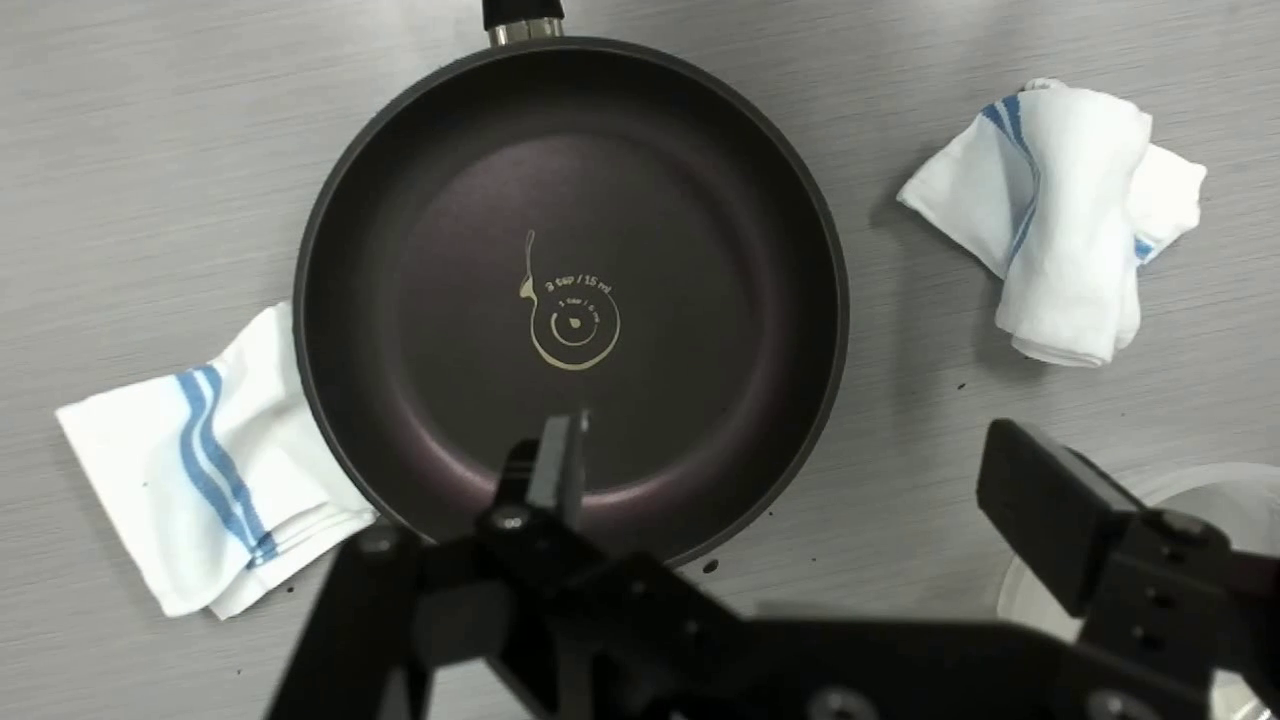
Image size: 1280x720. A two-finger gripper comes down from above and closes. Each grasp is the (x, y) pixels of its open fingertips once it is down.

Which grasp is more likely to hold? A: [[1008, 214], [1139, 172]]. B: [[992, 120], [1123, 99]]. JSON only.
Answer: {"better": "A", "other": "slips"}

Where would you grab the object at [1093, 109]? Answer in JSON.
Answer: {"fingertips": [[1009, 237], [1137, 210]]}

